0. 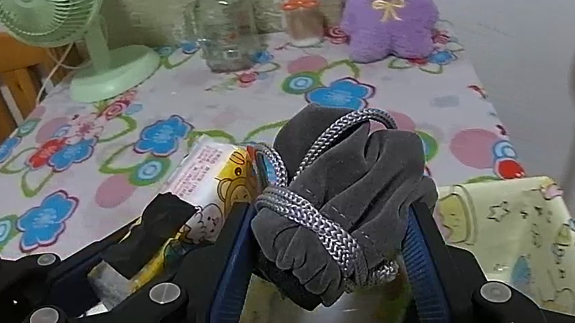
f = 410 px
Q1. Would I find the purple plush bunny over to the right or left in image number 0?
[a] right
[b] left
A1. a

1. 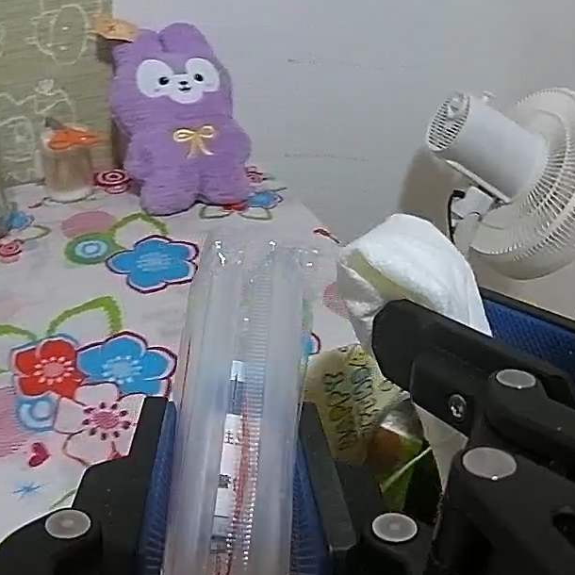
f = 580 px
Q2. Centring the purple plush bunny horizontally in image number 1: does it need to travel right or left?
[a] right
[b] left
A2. a

